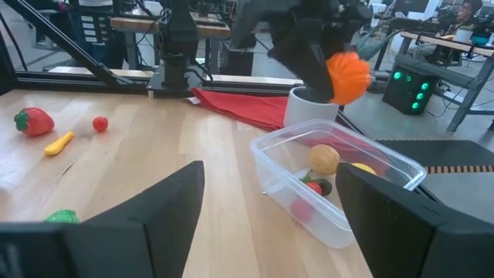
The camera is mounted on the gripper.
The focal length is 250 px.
[request] Left or right of the gripper: the strawberry seen at x=34, y=120? Use a full sentence.
[reply] To reach the strawberry seen at x=34, y=120, the hand has to go left.
[request] Ignoring left-right and up-down, how far ahead of the fingers along the gripper's axis is the small red ball seen at x=99, y=123? No need to be exact. Use a full sentence.
[reply] Moving straight along its axis, the tool tip reaches the level of the small red ball seen at x=99, y=123 after 31 cm.
[request] is the small red ball seen at x=99, y=123 on the gripper's right side
Yes or no?
[reply] No.
